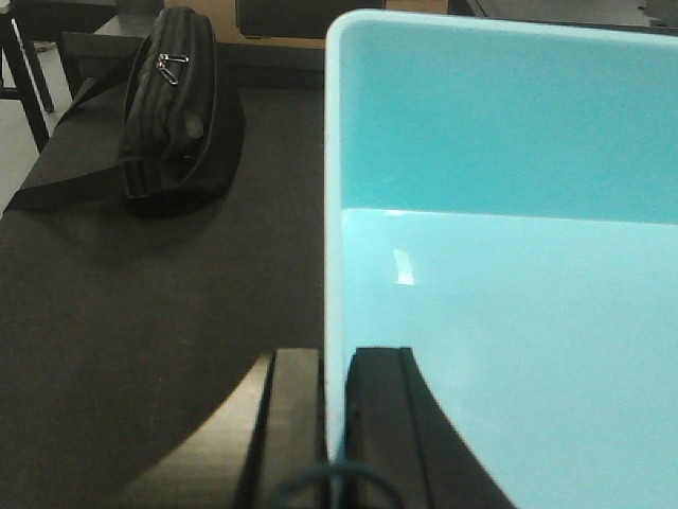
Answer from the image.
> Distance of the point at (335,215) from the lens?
131 mm.
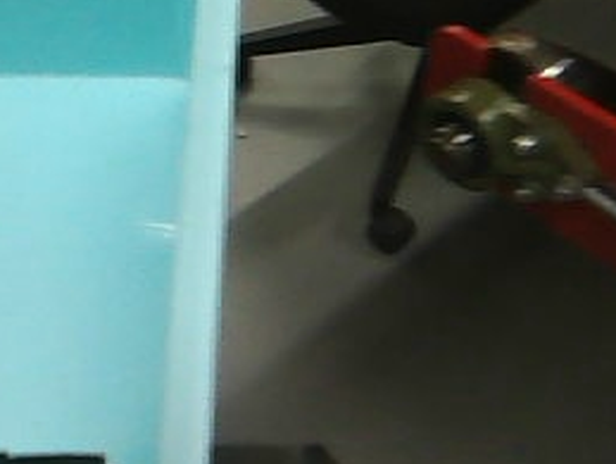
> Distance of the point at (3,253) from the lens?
233 mm.
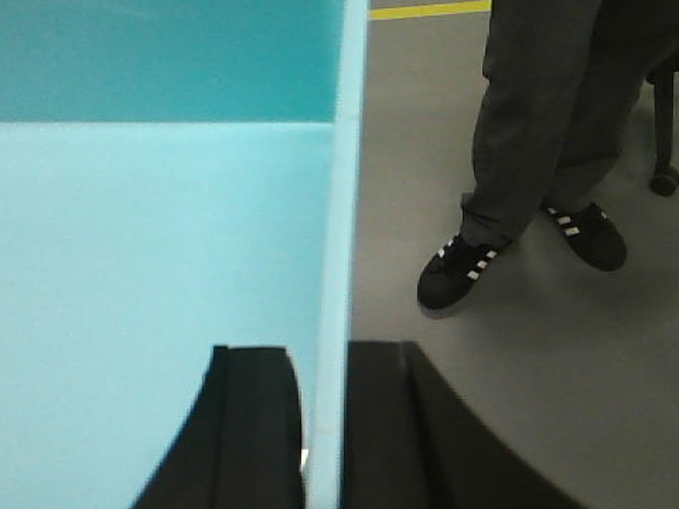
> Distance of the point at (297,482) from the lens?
86 mm.
